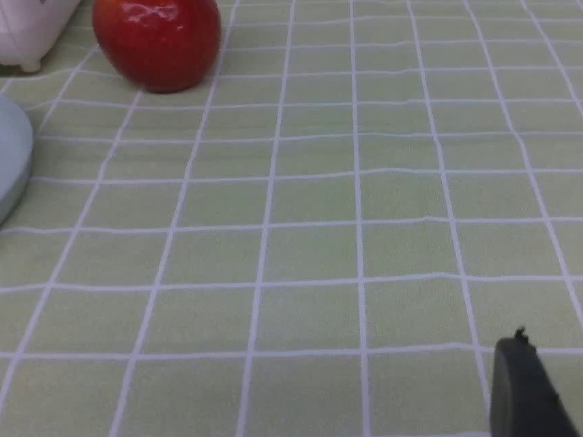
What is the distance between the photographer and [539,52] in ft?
1.422

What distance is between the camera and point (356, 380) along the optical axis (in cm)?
24.8

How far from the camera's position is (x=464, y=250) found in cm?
29.6

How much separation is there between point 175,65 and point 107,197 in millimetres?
104

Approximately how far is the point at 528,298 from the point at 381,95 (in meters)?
0.183

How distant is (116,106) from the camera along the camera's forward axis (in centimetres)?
41.2

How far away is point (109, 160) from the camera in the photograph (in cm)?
37.0

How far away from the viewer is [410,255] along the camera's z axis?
29.7 centimetres

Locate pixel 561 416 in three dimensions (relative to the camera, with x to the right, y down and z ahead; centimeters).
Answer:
(3.8, 2.8, 8.3)

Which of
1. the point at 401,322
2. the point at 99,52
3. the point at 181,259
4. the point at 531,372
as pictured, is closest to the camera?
the point at 531,372

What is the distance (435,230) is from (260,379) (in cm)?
11.8

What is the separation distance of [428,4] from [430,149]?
0.658 ft

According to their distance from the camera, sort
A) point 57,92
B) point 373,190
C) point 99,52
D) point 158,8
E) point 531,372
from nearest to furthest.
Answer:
1. point 531,372
2. point 373,190
3. point 158,8
4. point 57,92
5. point 99,52

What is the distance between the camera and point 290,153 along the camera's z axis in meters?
0.365

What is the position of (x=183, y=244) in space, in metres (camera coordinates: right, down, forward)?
(-0.054, 0.013, 0.315)

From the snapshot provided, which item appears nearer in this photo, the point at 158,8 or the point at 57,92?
the point at 158,8

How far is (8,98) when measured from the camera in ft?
1.286

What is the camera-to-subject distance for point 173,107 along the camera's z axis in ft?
1.347

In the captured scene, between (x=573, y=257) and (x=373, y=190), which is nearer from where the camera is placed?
(x=573, y=257)

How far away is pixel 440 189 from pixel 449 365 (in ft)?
0.370

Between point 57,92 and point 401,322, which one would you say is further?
point 57,92

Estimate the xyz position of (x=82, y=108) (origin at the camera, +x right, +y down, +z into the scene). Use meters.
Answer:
(-0.133, -0.070, 0.411)

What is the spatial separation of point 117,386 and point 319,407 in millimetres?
82
